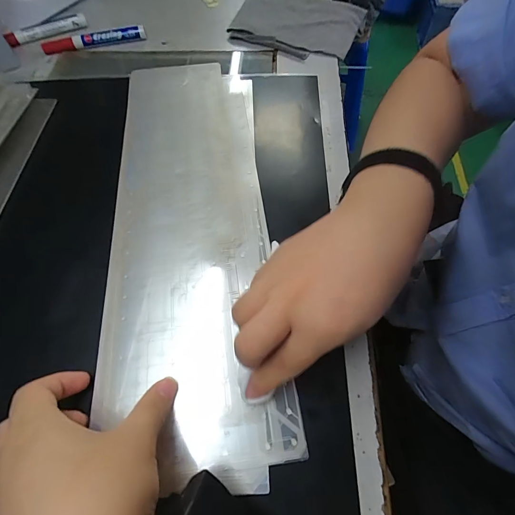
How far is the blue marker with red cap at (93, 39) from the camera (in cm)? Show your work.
Endpoints: (41, 47), (145, 32)
Actual span ≈ 14.5 cm
Apparent span = √((145 - 41)² + (47 - 32)²) = 105 px
Focal length ≈ 320 px
Distance = focal length × actual span / apparent span = 320 × 14.5 / 105 = 44.2 cm
